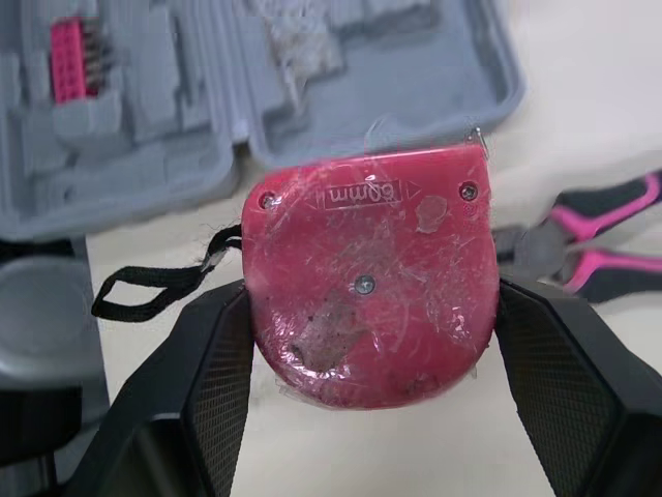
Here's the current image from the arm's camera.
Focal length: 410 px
Order the spot at pixel x=622, y=213 and the spot at pixel x=348, y=261 by distance to the camera: which is closest? Tell me briefly. Answer: The spot at pixel x=348, y=261, by the look of it.
How far away does the spot at pixel x=502, y=63 sit from the point where this was shot? Tell me briefly. Answer: Estimated at 0.184 metres.
how far is it the spot at pixel x=348, y=261 to the spot at pixel x=457, y=100
Tell me briefly. Answer: Straight line: 0.138 metres.
From the camera, how far is the spot at pixel x=360, y=132? Tell me briefly. Answer: 0.194 metres from the camera.
Say how far the spot at pixel x=622, y=213 is from the spot at pixel x=603, y=244. Tell me briefly. Answer: Roughly 0.016 metres.
Estimate the real-world distance between the spot at pixel x=314, y=143 and the spot at pixel x=360, y=132. Tell me briefly. Answer: It comes to 0.022 metres.
